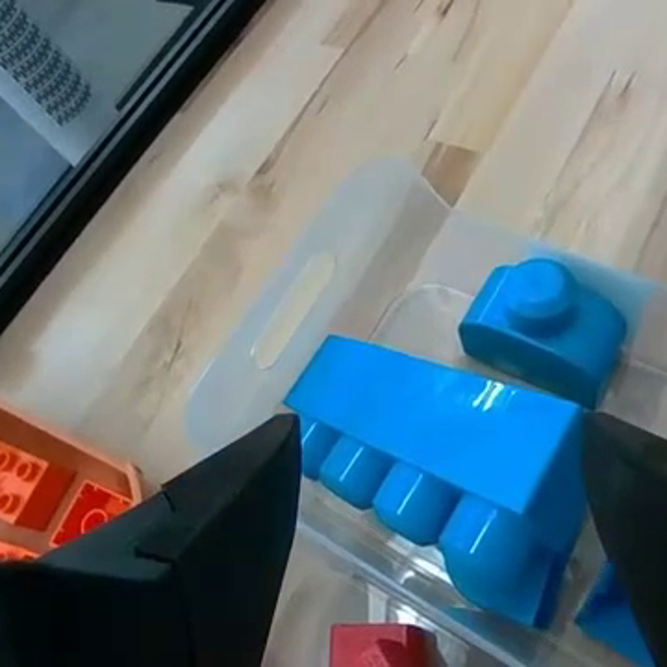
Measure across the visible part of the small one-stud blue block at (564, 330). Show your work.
True span ≈ 6.1 cm
Opposite edges: (476, 294), (620, 354)
Span in pixels = √((620 - 476)² + (354 - 294)²) = 156 px
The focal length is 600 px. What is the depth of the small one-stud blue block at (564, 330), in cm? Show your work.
Distance = focal length × true span / span in pixels = 600 × 6.1 / 156 = 23.5 cm
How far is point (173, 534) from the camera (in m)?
0.064
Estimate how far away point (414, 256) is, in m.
0.316
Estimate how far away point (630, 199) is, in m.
0.298
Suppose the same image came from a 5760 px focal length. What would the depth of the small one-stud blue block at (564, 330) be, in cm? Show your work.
Distance = focal length × true span / span in pixels = 5760 × 6.1 / 156 = 225.2 cm
